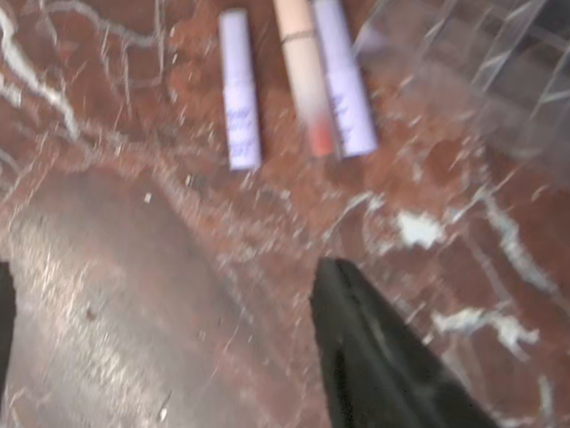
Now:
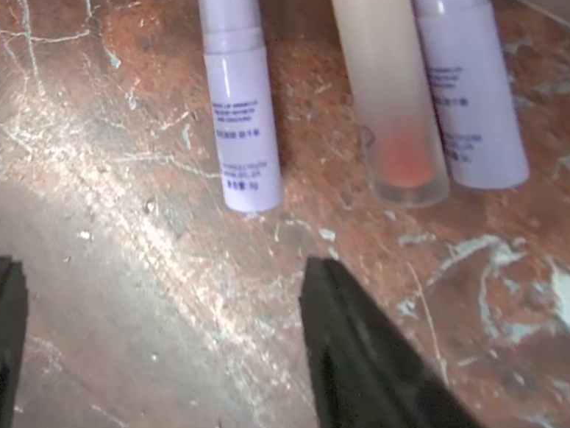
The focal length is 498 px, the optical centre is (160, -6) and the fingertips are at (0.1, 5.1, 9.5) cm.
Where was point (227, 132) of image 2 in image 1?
[233, 126]
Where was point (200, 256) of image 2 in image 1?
[215, 209]
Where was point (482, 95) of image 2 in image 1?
[355, 111]
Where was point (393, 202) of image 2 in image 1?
[318, 171]
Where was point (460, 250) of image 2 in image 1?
[353, 201]
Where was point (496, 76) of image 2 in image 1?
[362, 103]
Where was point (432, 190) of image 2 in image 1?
[333, 159]
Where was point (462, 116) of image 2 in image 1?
[344, 120]
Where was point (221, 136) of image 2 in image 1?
[230, 130]
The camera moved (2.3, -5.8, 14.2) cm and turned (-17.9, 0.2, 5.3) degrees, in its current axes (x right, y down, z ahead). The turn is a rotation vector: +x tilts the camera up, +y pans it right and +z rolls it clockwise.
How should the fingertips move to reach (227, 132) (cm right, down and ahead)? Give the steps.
Same point in image 1: (233, 126)
Lens distortion: small
Without the rotation = (233, 126) rotated by (17.9, -0.2, -5.3) degrees = (233, -39)
Parallax in y = -39 - 132 = -171 px
Pixels from centre = -39 - (-6) = -33 px
Depth = (focal length × move down - pixels from centre × move ahead) / parallax = (498 × (-5.8) - (-33) × 14.2) / (-171) = (-2888.4 - (-468.6)) / (-171) = -2419.8 / (-171) = 14.2 cm
Right of the camera ≈ 1.9 cm
Down from the camera ≈ 3.7 cm
From the fingertips = (right, down, depth) - fingertips = (1.9, 3.7, 14.2) - (0.1, 5.1, 9.5) = (1.8, -1.4, 4.7) cm
Is that point where the fingertips would close? no
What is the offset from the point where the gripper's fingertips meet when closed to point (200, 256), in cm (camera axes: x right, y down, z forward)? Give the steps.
Same point in image 1: (215, 209)
Lens distortion: small
Without the rotation = (215, 209) rotated by (17.9, -0.2, -5.3) degrees = (220, 36)
Parallax in y = 36 - 256 = -220 px
Pixels from centre = 36 - (-6) = 42 px
Depth = (focal length × move down - pixels from centre × move ahead) / parallax = (498 × (-5.8) - 42 × 14.2) / (-220) = (-2888.4 - 596.4) / (-220) = -3484.8 / (-220) = 15.8 cm
Right of the camera ≈ 1.3 cm
Down from the camera ≈ 7.8 cm
From the fingertips = (right, down, depth) - fingertips = (1.3, 7.8, 15.8) - (0.1, 5.1, 9.5) = (1.2, 2.7, 6.3) cm
Is that point where the fingertips would close? no
